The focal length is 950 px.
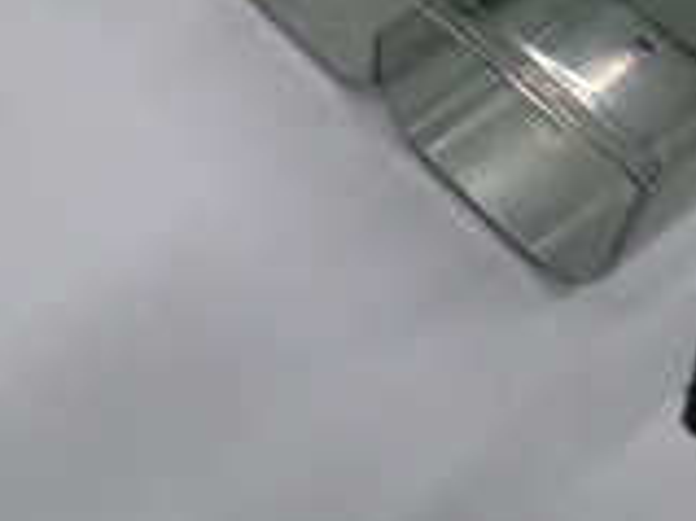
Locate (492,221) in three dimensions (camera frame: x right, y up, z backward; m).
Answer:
(0.028, 0.008, -0.193)

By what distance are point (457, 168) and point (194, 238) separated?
56mm

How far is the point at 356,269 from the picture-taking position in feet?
0.622

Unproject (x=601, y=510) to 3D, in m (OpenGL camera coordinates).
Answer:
(0.043, -0.043, -0.167)

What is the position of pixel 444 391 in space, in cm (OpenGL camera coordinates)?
(1.7, -2.4, -17.7)

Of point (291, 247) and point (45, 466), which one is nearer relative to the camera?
point (45, 466)

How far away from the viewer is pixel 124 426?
0.175 metres

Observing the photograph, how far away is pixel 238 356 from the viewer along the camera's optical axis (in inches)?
7.14

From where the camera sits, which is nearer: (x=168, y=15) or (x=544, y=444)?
(x=544, y=444)

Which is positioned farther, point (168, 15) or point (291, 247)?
point (168, 15)

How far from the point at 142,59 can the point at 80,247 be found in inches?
1.98

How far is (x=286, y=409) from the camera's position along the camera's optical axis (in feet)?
0.578

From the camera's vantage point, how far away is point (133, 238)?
19.4 cm

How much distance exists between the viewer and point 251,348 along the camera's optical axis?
0.182m

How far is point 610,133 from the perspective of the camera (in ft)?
0.486

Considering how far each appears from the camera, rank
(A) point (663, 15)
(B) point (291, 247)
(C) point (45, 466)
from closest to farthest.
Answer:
1. (C) point (45, 466)
2. (B) point (291, 247)
3. (A) point (663, 15)

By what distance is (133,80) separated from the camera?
214 mm

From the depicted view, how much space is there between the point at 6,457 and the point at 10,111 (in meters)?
0.082

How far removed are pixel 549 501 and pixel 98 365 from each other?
8.7cm

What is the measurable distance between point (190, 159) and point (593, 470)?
0.102 meters

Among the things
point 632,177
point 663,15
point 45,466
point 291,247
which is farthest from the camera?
point 663,15

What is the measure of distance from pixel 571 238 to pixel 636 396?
0.106ft

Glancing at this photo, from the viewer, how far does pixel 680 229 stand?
193mm
